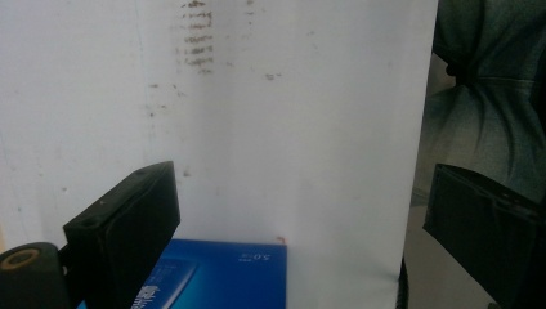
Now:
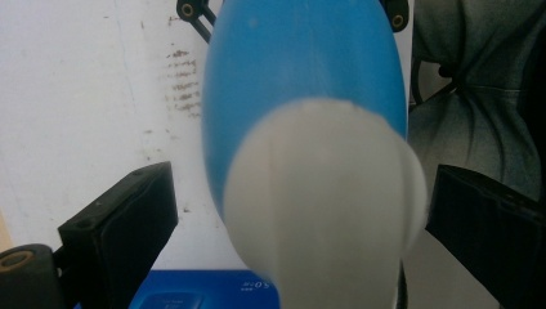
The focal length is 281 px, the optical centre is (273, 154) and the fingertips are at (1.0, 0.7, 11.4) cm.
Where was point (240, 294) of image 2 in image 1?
[237, 264]
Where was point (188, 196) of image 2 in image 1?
[189, 158]
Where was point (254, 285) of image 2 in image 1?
[253, 256]
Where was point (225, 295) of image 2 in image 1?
[222, 264]
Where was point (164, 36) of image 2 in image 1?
out of view
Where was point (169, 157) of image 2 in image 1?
[173, 115]
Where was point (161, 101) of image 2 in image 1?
[171, 53]
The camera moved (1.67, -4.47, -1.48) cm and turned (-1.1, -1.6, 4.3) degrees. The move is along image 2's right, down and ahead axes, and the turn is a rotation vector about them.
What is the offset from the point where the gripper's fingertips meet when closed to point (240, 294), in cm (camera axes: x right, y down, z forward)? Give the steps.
Same point in image 1: (237, 264)
Lens distortion: small
With the camera's turn undone = (237, 264) rotated by (1.1, 1.6, -4.3) degrees = (253, 260)
Shift in y = 260 - 294 = -34 px
Pixels from centre = 260 - 154 = 106 px
Depth = (focal length * move down - pixels from centre * move ahead) / shift = (281 * (-4.47) - 106 * (-1.48)) / (-34) = (-1256.07 - (-156.88)) / (-34) = -1099.19 / (-34) = 32.3 cm
Right of the camera = (x - centre x) * depth / focal length = (240 - 273) * 32.3 / 281 = -3.8 cm
Down from the camera = (y - centre y) * depth / focal length = (294 - 154) * 32.3 / 281 = 16.1 cm
Offset = (right, down, depth) - fingertips = (-3.8, 16.1, 32.3) - (1.0, 0.7, 11.4) = (-4.8, 15.4, 20.9) cm
Between the fingers? no
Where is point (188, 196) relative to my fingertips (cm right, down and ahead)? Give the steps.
Same point in image 1: (189, 158)
Lens distortion: small
With the camera's turn undone = (189, 158) rotated by (1.1, 1.6, -4.3) degrees = (198, 159)
Shift in y = 159 - 196 = -37 px
Pixels from centre = 159 - 154 = 5 px
Depth = (focal length * move down - pixels from centre * move ahead) / shift = (281 * (-4.47) - 5 * (-1.48)) / (-37) = (-1256.07 - (-7.4)) / (-37) = -1248.67 / (-37) = 33.7 cm
Right of the camera = (x - centre x) * depth / focal length = (188 - 273) * 33.7 / 281 = -10.2 cm
Down from the camera = (y - centre y) * depth / focal length = (196 - 154) * 33.7 / 281 = 5.0 cm
Offset = (right, down, depth) - fingertips = (-10.2, 5.0, 33.7) - (1.0, 0.7, 11.4) = (-11.2, 4.3, 22.3) cm
Between the fingers? no
